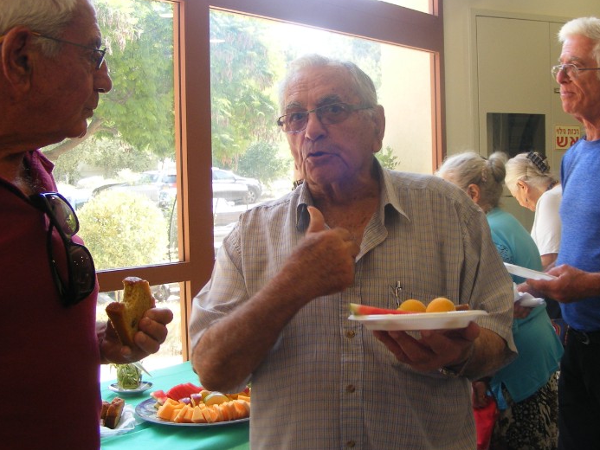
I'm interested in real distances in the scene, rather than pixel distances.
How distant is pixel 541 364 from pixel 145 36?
7.75 ft

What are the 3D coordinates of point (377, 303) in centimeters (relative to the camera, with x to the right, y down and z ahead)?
(17, 17, 137)

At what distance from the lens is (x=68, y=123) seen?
122 cm

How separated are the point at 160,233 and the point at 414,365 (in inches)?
89.9

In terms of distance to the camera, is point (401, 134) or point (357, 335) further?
point (401, 134)

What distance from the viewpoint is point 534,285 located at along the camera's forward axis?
2.07m

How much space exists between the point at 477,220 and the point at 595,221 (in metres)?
0.89

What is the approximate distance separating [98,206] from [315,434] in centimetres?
208

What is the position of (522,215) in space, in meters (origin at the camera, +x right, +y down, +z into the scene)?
(1.79, -0.08, 5.11)

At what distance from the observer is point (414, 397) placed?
1328 millimetres

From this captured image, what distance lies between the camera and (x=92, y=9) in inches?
49.9

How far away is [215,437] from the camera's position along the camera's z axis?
1905 millimetres

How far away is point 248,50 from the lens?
11.8 ft

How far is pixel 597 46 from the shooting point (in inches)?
88.5

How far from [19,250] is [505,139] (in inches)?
174

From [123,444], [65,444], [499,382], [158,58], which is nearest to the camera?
[65,444]

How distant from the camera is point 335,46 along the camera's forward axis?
408 cm

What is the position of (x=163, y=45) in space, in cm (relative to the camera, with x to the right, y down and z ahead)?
(-68, -90, 326)

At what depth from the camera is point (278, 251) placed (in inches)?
56.6

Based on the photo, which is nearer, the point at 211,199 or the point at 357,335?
the point at 357,335

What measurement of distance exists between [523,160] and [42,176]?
3196 millimetres

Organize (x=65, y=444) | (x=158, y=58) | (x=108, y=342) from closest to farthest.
1. (x=65, y=444)
2. (x=108, y=342)
3. (x=158, y=58)

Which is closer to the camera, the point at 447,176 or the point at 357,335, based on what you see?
the point at 357,335
